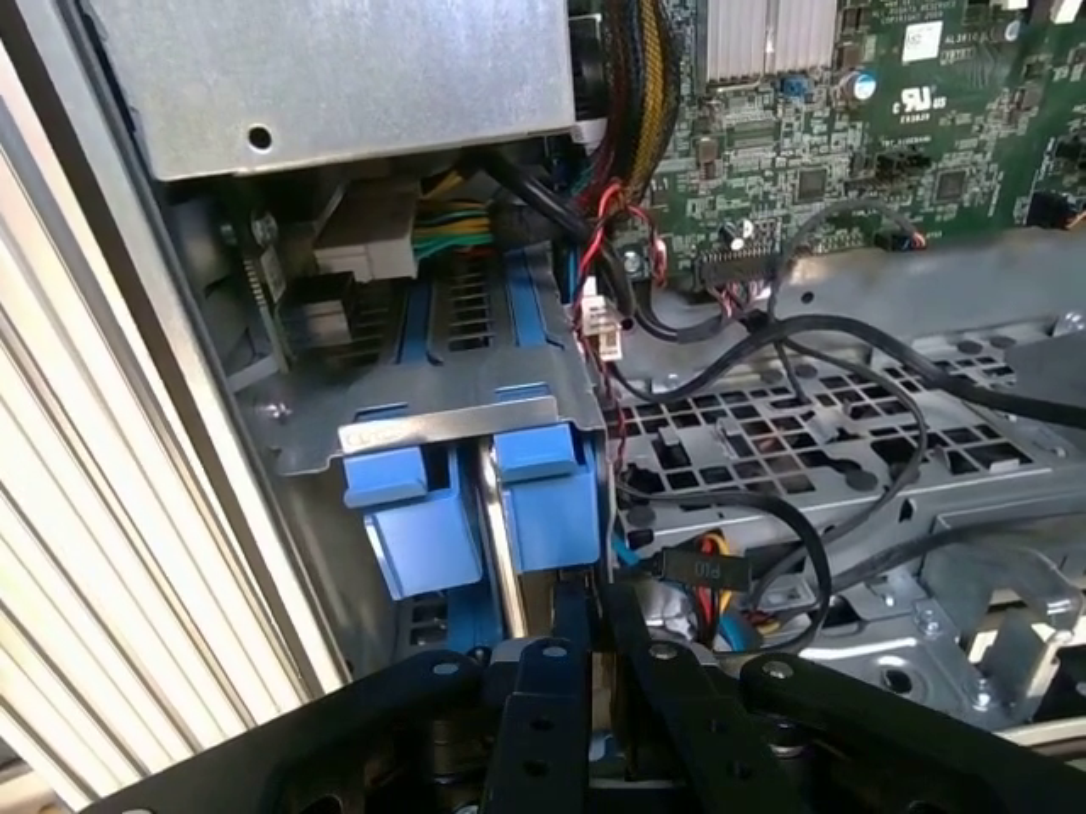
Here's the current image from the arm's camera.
In the picture, is the motherboard at [940, 109] further left or further right than the blue bracket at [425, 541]?
right
Is the blue bracket less broad than 4.9 centimeters?
yes
The motherboard at [940, 109] doesn't move, so does the blue bracket have to travel farther from the camera or closer to the camera to get to it?
farther
Please state whether the blue bracket is down or up from the motherboard at [940, 109] in the image frame.
down
